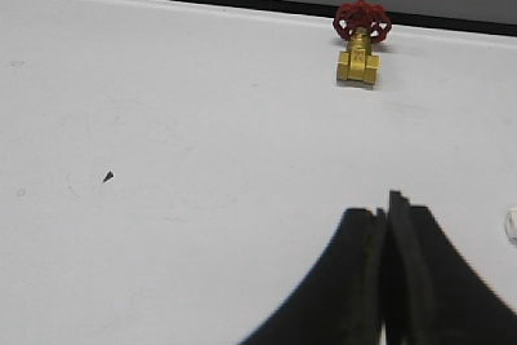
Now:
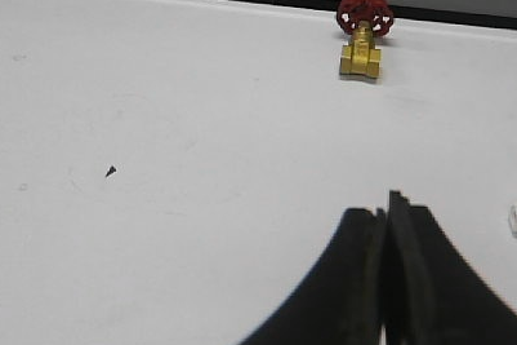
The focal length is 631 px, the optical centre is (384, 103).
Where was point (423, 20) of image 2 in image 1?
[421, 26]
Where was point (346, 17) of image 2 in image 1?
[343, 23]
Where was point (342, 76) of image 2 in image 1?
[339, 82]
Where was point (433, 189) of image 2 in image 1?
[431, 193]
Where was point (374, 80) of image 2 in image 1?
[371, 86]
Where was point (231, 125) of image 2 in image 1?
[228, 131]
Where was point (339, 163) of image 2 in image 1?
[336, 169]
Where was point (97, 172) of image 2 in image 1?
[94, 178]
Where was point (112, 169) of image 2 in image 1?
[110, 175]
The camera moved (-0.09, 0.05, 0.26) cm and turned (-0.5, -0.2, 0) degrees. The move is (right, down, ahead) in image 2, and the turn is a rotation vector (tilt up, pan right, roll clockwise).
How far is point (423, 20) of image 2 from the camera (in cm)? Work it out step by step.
Match in image 1: (421, 26)
Lens distortion: small
With the camera's turn undone = (421, 26) rotated by (0.5, 0.2, 0) degrees = (423, 20)
Parallax in x = 423 - 423 = 0 px, too small to triangulate
Estimated depth ≈ 62.7 cm
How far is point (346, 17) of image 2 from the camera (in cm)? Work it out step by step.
Match in image 1: (343, 23)
Lens distortion: small
With the camera's turn undone = (343, 23) rotated by (0.5, 0.2, 0) degrees = (345, 17)
Parallax in x = 345 - 346 = -1 px, too small to triangulate
Estimated depth ≈ 57.2 cm
